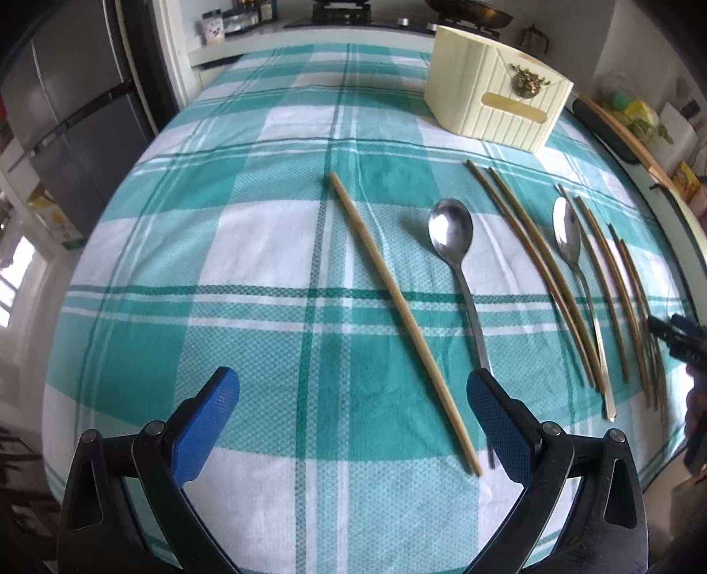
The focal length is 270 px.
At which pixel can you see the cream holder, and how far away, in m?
(494, 88), 0.203 m

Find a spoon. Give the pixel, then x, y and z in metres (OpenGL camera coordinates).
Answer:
(455, 247), at (0.072, 0.031, -0.178)

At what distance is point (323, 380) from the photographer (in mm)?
140

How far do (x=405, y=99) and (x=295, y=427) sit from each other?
400mm

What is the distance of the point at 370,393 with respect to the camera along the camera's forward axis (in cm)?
13.8

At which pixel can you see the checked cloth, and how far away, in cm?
[264, 247], 18.0 cm

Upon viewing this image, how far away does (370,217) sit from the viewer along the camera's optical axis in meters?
0.195

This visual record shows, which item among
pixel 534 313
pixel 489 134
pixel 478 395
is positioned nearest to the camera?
pixel 478 395

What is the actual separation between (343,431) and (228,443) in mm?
64

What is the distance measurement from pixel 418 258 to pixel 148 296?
0.642ft

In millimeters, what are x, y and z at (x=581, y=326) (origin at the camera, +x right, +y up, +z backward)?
(180, -27, -155)

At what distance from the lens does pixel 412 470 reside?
0.386ft

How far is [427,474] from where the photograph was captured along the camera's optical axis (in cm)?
11.6

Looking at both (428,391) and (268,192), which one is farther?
(268,192)

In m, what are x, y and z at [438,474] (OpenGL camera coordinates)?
(0.046, -0.097, -0.116)

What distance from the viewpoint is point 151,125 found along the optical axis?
533 millimetres

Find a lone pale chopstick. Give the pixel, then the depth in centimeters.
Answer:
(400, 309), 16.0 centimeters

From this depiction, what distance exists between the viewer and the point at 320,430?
127 millimetres

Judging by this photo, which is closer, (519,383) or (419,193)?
(519,383)

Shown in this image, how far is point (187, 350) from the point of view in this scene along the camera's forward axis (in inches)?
5.63

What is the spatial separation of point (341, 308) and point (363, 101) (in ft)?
0.961
